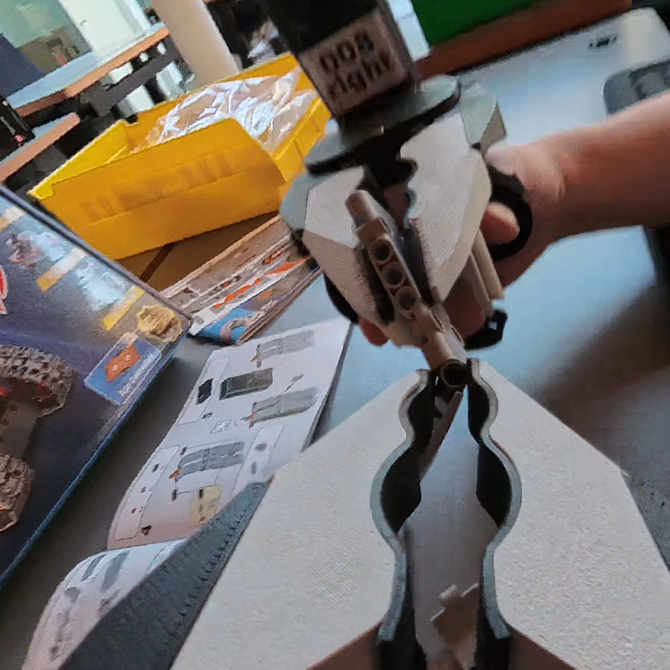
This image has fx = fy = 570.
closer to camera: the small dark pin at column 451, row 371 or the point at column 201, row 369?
small dark pin at column 451, row 371
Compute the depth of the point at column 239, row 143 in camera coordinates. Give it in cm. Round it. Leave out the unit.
64
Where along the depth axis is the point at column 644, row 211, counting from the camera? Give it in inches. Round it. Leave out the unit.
11
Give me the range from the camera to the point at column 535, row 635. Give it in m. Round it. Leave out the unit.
0.06
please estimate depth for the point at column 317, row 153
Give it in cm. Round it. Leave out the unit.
27
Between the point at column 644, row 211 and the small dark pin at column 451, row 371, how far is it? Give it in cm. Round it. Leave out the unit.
22
